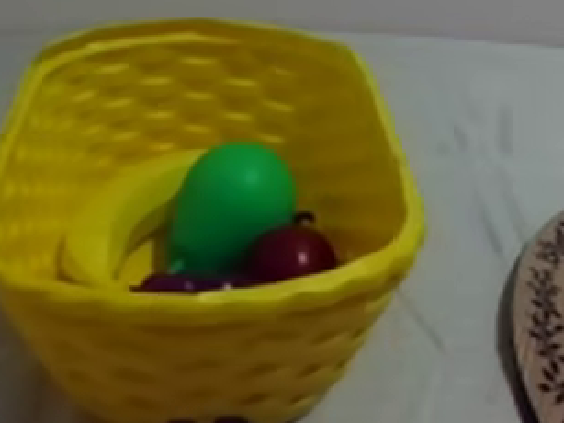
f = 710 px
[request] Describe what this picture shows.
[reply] A yellow woven-look plastic basket holding toy fruit sits on a pale surface, with the edge of a patterned round object at the right.
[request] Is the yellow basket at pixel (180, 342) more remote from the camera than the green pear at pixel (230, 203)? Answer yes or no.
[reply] No.
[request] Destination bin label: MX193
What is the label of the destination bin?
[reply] MX193
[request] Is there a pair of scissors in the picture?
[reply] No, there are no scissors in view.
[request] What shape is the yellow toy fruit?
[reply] Long and curved
